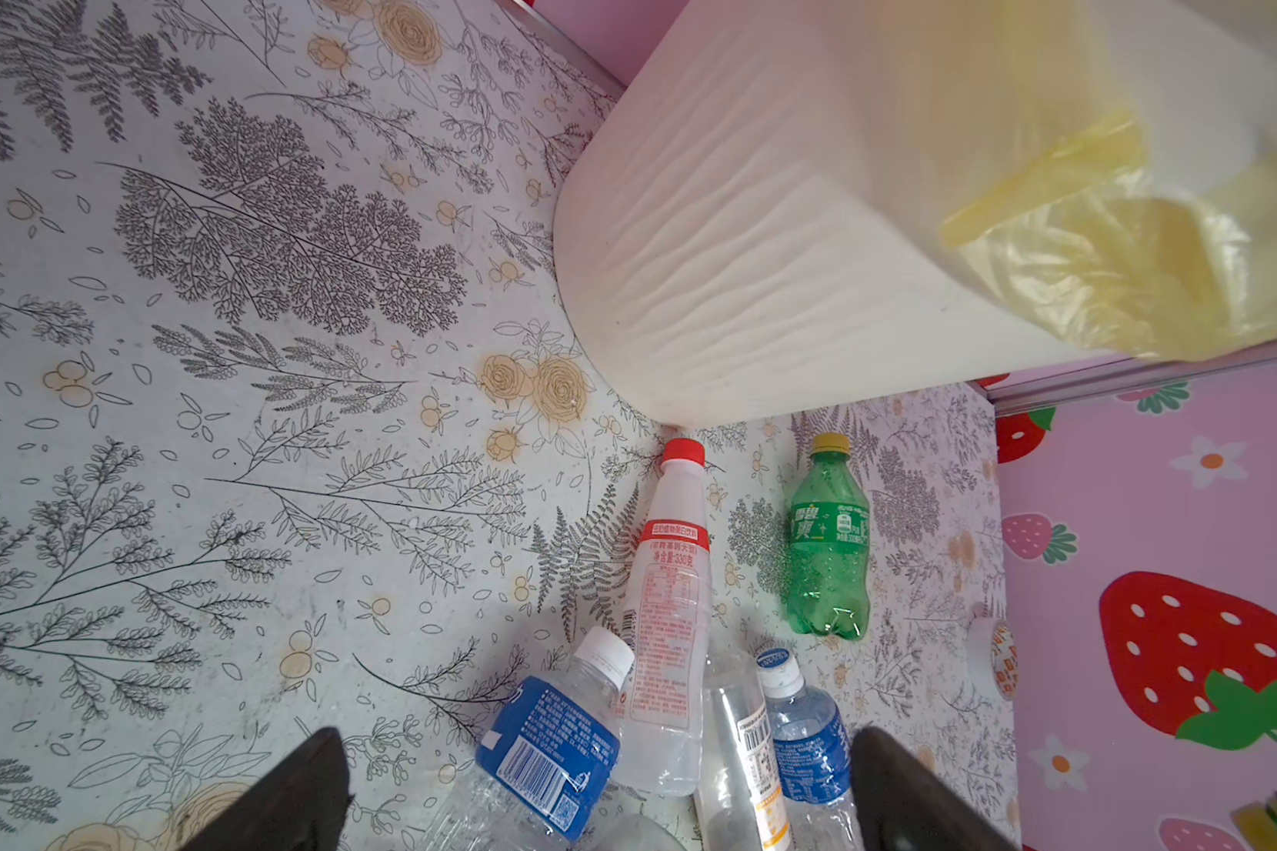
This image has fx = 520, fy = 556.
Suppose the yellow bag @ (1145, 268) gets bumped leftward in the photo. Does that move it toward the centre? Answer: yes
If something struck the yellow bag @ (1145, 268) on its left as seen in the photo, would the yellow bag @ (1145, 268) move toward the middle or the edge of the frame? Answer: the edge
